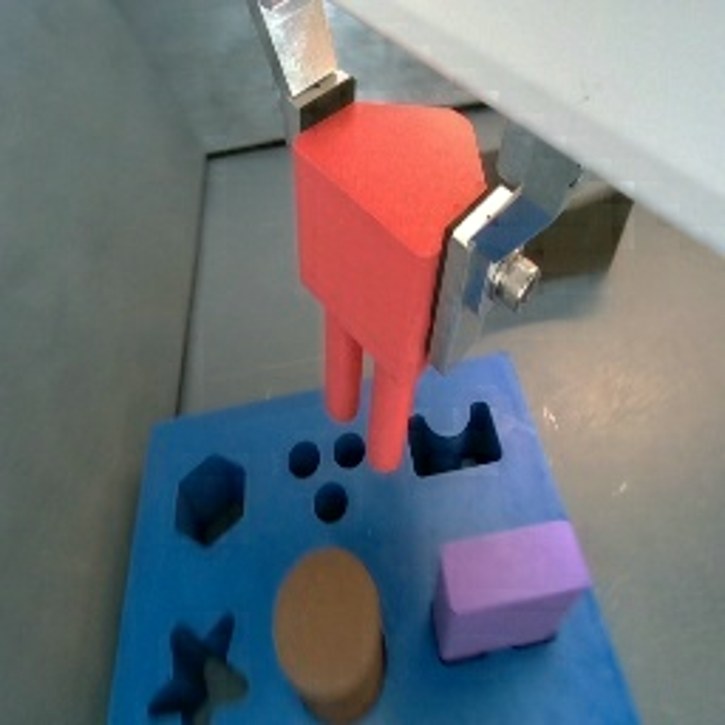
Guess how far the spot at pixel [539, 587] is from the lens. Use a full sentence.
The image puts the spot at pixel [539, 587] at a depth of 165 mm.

whats closer to the camera the spot at pixel [97, 480] or the spot at pixel [182, 298]
Use a full sentence.
Of the spot at pixel [97, 480] and the spot at pixel [182, 298], nearest the camera position is the spot at pixel [97, 480].

Would the spot at pixel [511, 383] be more than 100 mm from the camera in this shot? Return a boolean.
true

The spot at pixel [182, 298] to the spot at pixel [539, 587], how far? Use a full sentence.
A straight line from the spot at pixel [182, 298] to the spot at pixel [539, 587] would be 329 mm long.

distance from camera to the spot at pixel [412, 137]? Use a full sentence.
The spot at pixel [412, 137] lies at roughly 131 mm from the camera.

Are the camera and the spot at pixel [389, 437] more than 100 mm apart? Return a boolean.
true

So how far away from us is the spot at pixel [613, 253] in this picture? Use a full sentence.
Along the camera's viewing axis, the spot at pixel [613, 253] is 374 mm out.

What's the distance between the spot at pixel [613, 253] and the spot at pixel [389, 437]? Use a full sentence.
The spot at pixel [613, 253] and the spot at pixel [389, 437] are 301 mm apart.

